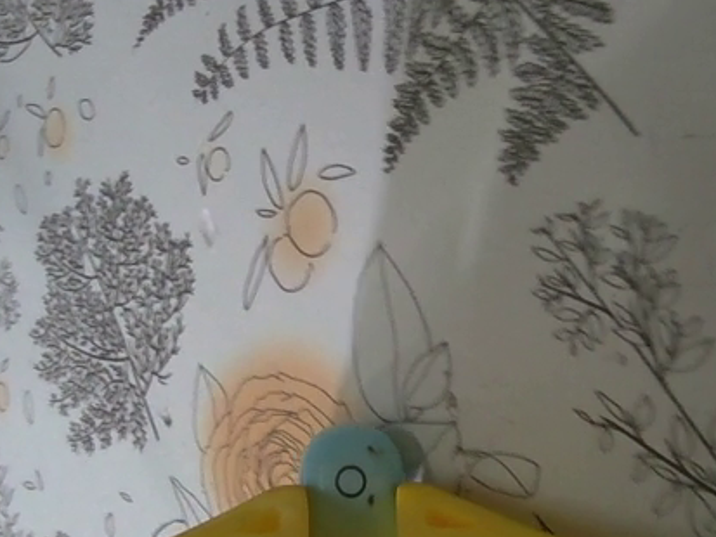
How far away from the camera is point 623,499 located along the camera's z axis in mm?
81

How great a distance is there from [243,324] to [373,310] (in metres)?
0.028

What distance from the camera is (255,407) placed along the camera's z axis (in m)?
0.118

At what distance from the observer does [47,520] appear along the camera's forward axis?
16.2cm

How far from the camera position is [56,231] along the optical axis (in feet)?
0.511

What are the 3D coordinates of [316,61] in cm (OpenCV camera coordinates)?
(-0.7, -3.3, 10.7)

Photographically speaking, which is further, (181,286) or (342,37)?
(181,286)

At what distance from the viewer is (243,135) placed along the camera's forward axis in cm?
11.8

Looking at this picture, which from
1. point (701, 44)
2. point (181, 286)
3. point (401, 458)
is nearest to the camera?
point (701, 44)

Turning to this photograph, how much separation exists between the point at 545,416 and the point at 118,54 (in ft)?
0.363

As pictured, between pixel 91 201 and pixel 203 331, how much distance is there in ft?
0.148

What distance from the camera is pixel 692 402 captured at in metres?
0.076

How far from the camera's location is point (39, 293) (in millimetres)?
161

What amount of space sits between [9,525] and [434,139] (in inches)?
6.06

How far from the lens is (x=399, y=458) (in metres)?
0.098

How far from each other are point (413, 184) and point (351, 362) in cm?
2.9

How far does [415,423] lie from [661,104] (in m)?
0.053

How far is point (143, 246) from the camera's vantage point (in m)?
0.136

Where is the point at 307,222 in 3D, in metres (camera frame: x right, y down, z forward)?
(-0.008, -0.007, 0.109)

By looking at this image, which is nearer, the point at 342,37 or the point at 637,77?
the point at 637,77

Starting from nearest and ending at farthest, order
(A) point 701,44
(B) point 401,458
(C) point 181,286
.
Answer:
(A) point 701,44, (B) point 401,458, (C) point 181,286

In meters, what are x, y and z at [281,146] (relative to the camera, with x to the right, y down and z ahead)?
(-0.013, -0.020, 0.112)

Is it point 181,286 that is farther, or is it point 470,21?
point 181,286
